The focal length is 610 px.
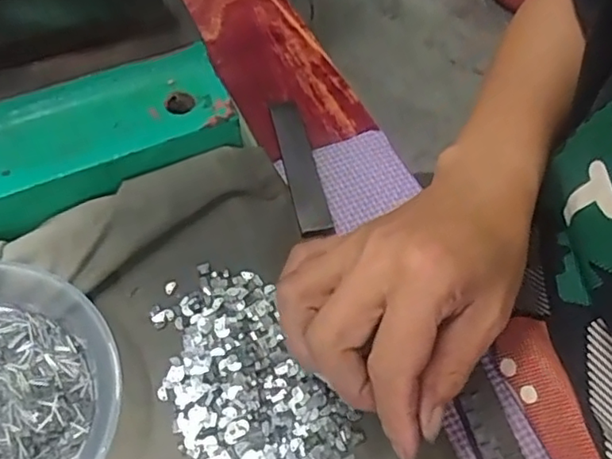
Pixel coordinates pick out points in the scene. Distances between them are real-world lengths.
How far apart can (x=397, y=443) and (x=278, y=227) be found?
140 millimetres

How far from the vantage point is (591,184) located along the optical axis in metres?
0.262

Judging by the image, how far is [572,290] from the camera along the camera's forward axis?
0.291m

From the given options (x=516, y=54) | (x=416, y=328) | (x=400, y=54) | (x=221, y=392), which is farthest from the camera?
(x=400, y=54)

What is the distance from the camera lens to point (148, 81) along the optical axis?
314 millimetres

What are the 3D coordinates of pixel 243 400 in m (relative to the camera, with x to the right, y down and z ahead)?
(-0.028, 0.078, 0.276)

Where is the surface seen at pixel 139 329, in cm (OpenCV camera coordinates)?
(-8.1, 4.8, 29.5)

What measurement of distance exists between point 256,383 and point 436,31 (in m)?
1.326

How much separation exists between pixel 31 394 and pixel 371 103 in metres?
1.197

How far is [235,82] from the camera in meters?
0.394

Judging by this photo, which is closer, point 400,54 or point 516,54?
point 516,54

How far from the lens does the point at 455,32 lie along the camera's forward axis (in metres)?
1.437

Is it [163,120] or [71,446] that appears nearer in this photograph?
[71,446]

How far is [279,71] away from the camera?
0.403 m

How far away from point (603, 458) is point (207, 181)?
0.222m

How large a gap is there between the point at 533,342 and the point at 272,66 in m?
0.239

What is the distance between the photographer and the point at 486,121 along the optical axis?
319 mm

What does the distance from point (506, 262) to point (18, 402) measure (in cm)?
21.2

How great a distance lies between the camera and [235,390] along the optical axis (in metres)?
0.278

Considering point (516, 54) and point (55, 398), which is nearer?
point (55, 398)

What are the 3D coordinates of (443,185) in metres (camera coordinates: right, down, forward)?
(0.063, -0.020, 0.279)

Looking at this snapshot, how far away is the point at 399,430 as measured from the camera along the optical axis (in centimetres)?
23.8

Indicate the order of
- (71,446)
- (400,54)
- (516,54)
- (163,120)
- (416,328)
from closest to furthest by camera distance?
(416,328)
(71,446)
(163,120)
(516,54)
(400,54)
